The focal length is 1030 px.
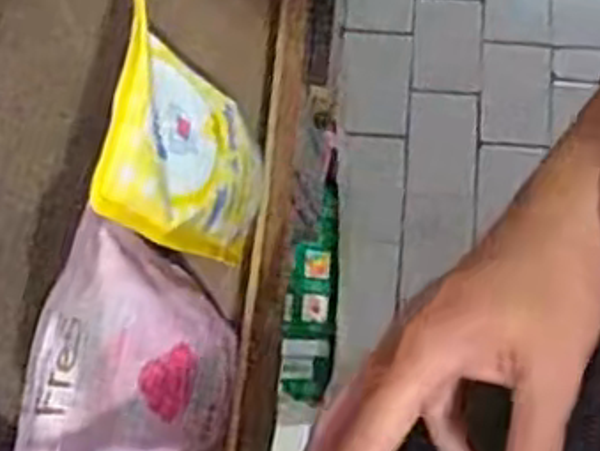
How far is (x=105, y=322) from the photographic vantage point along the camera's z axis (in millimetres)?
461

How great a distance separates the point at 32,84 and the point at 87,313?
0.823 ft

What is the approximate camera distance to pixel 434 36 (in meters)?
1.400

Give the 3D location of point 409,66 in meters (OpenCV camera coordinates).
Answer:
(0.150, -0.218, 1.389)

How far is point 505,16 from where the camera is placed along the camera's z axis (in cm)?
140.6

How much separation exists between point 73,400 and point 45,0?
30.2cm

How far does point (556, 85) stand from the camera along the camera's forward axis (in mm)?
1402

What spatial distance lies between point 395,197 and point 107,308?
896 millimetres

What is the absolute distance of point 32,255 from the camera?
2.083ft

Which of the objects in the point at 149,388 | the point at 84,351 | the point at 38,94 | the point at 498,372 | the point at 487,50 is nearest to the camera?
the point at 498,372

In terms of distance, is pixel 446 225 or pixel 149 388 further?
pixel 446 225

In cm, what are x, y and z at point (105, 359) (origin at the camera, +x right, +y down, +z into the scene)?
(-8.4, 5.8, 46.7)

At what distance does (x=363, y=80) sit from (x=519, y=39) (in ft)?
0.754

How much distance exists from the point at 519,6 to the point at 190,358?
40.86 inches

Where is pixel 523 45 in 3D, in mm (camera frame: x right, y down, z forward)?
(311, -252, 1403)

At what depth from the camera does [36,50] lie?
0.648 m

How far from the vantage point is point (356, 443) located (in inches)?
14.43

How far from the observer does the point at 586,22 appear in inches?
55.42

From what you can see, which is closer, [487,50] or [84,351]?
[84,351]

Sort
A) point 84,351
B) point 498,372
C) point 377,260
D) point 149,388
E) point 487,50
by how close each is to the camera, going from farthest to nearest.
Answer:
point 487,50, point 377,260, point 149,388, point 84,351, point 498,372

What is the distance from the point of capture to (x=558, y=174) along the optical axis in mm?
390

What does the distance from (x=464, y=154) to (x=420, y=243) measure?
15.3cm
